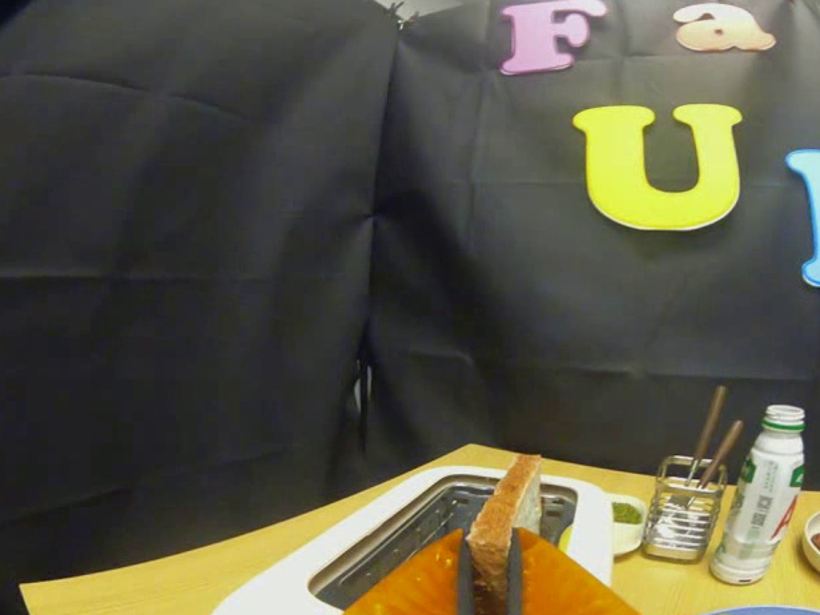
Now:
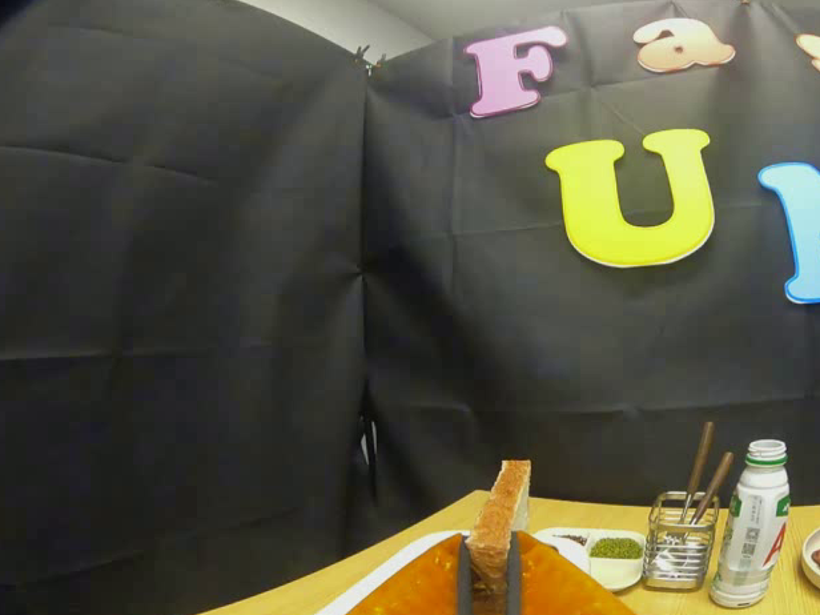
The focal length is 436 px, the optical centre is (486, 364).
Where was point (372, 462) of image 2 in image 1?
[364, 408]
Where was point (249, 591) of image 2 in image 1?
[224, 534]
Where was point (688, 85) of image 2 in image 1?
[725, 66]
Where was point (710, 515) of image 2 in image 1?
[714, 487]
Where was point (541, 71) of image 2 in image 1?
[577, 37]
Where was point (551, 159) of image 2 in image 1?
[579, 118]
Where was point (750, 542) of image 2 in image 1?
[760, 512]
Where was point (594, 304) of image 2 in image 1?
[608, 262]
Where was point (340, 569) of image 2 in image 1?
[323, 514]
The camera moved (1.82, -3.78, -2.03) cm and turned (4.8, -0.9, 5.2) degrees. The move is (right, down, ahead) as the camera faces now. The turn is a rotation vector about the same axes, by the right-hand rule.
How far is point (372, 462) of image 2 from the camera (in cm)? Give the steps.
In image 1: (364, 408)
Lens distortion: too large to triangulate
Estimated depth ≈ 98.0 cm
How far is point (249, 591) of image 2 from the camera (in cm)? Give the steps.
In image 1: (224, 534)
Lens distortion: too large to triangulate
Estimated depth ≈ 65.2 cm
